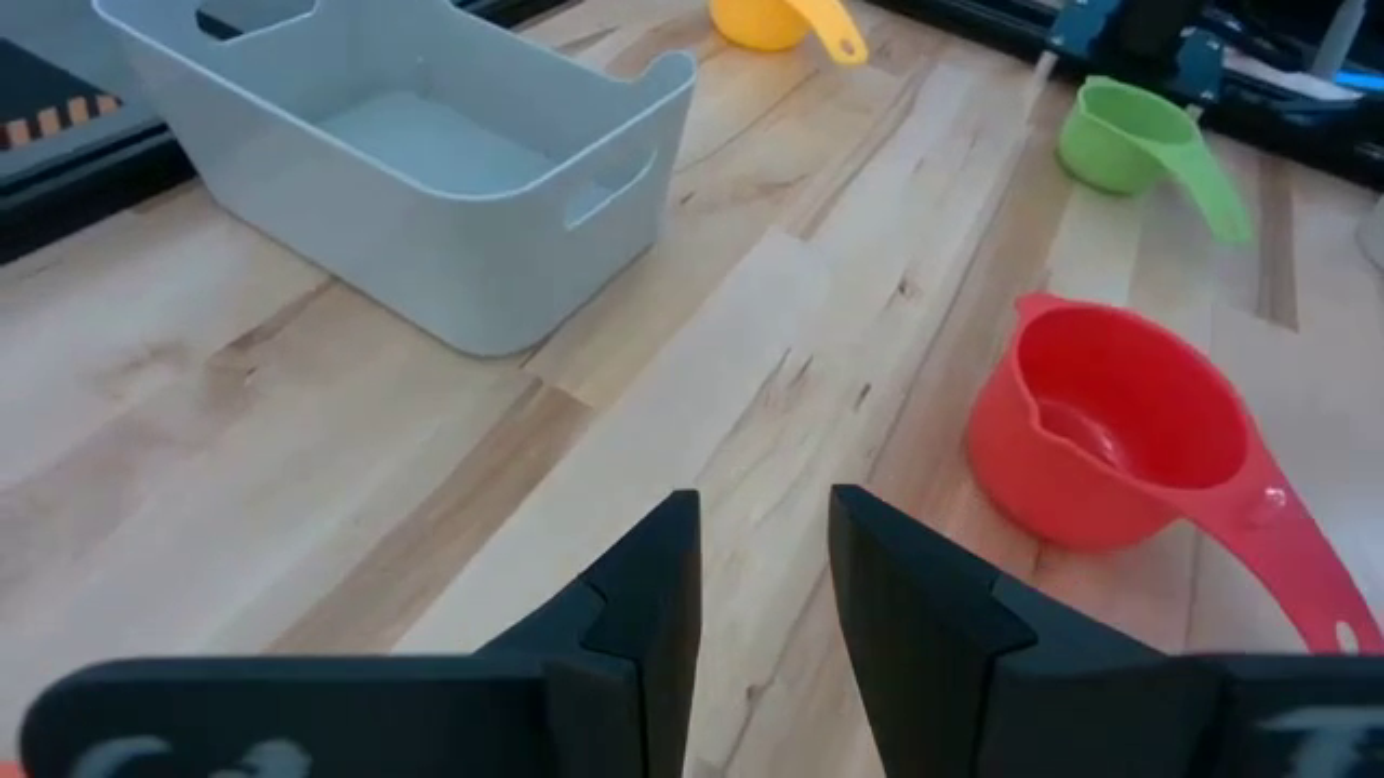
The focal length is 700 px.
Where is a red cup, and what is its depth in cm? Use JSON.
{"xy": [1112, 418], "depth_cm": 28.5}
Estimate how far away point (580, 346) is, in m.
0.287
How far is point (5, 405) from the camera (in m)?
0.234
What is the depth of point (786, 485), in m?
0.259
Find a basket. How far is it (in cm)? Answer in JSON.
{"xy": [444, 161], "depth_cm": 34.8}
